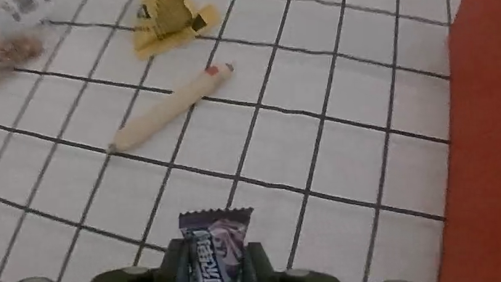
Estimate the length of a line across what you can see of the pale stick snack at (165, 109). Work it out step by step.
True size: about 8.8 cm
Endpoints: (108, 152), (229, 63)
Apparent size = sqrt((229 - 108)^2 + (152 - 63)^2) = 150 px
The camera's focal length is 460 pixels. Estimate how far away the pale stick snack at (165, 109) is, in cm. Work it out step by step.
Distance from the camera = focal length * true size / apparent size = 460 * 8.8 / 150 = 27.0 cm
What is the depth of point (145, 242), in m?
0.234
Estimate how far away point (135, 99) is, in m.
0.280
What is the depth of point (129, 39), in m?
0.306
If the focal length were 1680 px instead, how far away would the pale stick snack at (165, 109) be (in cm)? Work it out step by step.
Distance from the camera = focal length * true size / apparent size = 1680 * 8.8 / 150 = 98.6 cm
